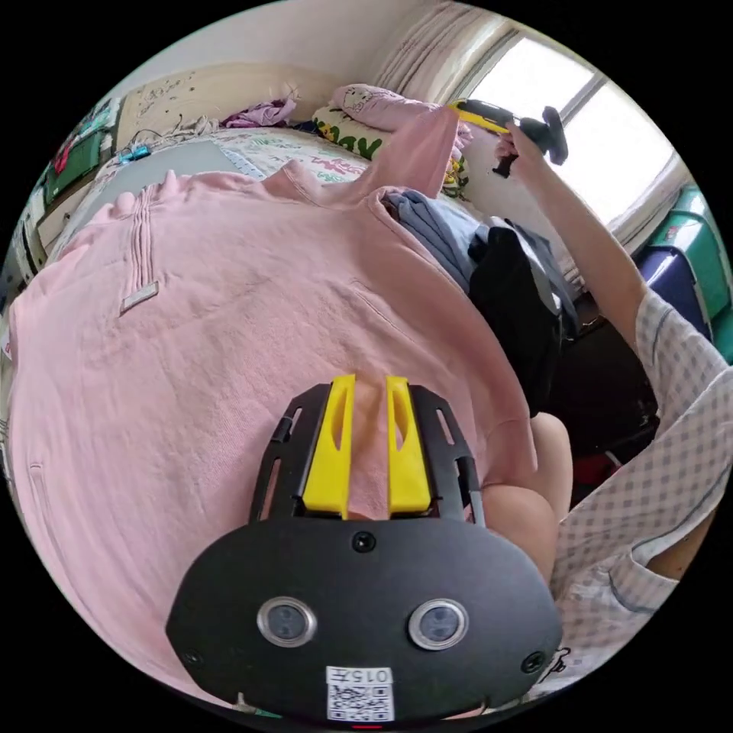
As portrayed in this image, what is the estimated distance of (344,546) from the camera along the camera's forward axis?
4.3 centimetres

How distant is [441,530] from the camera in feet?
0.150

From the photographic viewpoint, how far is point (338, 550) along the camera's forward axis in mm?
42

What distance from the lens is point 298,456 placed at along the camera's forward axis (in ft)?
0.240

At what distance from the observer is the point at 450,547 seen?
41 mm

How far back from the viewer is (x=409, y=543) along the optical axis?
0.142ft

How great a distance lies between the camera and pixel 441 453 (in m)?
0.075

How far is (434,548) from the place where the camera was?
0.042 metres

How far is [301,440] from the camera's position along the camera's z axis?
7.9 cm
